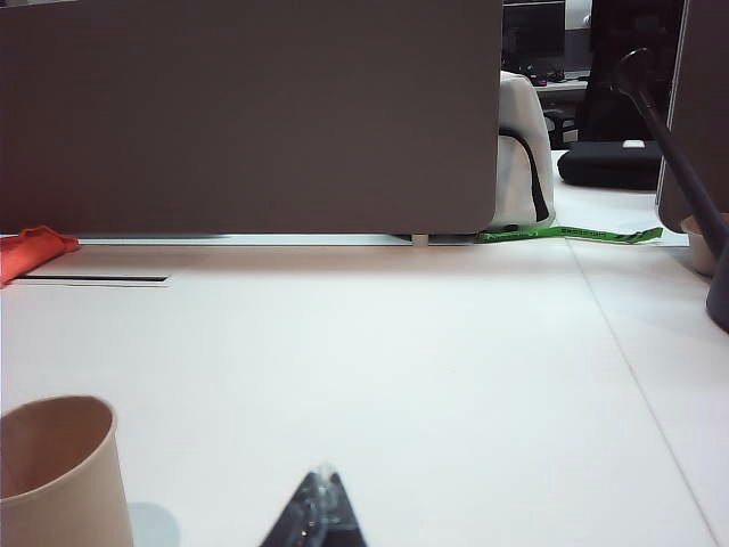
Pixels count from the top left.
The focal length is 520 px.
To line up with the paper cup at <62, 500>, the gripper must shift left.
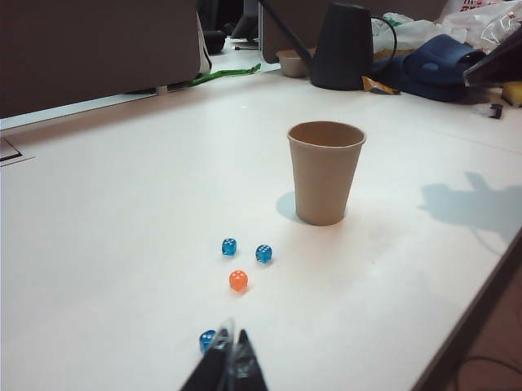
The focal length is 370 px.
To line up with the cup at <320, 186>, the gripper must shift right.
